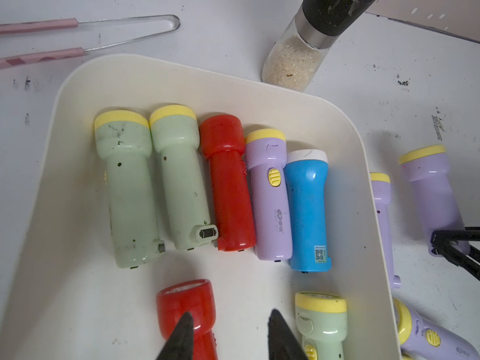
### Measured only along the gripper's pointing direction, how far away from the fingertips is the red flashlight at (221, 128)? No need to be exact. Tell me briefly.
Estimated 153 mm.

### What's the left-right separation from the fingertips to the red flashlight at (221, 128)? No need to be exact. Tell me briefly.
Just about 8 mm left.

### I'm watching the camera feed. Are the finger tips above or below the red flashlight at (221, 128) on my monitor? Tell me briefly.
In the picture, the finger tips are below the red flashlight at (221, 128).

